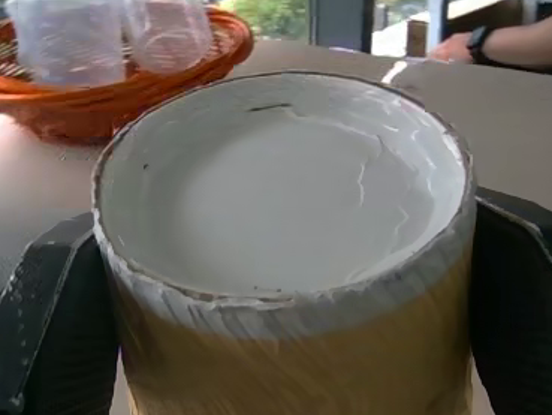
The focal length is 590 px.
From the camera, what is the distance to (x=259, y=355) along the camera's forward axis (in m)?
0.07

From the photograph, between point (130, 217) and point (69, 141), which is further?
point (69, 141)

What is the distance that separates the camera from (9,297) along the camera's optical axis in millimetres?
66

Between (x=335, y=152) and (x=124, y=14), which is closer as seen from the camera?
(x=335, y=152)

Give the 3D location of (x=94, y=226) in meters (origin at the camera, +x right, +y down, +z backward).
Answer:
(-0.025, 0.003, -0.081)

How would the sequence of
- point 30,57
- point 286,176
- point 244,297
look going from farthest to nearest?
1. point 30,57
2. point 286,176
3. point 244,297

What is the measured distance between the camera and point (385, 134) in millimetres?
95

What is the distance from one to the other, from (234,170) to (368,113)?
2.5cm

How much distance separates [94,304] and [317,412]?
0.104 ft

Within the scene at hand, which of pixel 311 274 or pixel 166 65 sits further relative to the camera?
pixel 166 65

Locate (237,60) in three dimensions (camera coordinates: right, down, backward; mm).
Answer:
(-33, -125, -495)

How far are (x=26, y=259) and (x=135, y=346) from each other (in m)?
0.02

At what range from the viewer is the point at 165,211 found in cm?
8.3

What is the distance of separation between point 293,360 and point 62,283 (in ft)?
0.09

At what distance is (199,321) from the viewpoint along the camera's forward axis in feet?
0.22

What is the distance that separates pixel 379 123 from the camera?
96 millimetres

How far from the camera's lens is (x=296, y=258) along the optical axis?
0.235 ft

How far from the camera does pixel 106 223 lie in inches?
3.09

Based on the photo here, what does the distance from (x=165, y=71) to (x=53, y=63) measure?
0.10 metres

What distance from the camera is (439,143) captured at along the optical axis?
87 mm

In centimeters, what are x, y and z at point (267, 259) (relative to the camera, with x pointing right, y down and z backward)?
(-0.1, 0.6, -7.2)

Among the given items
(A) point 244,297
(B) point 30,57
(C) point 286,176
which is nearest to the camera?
(A) point 244,297
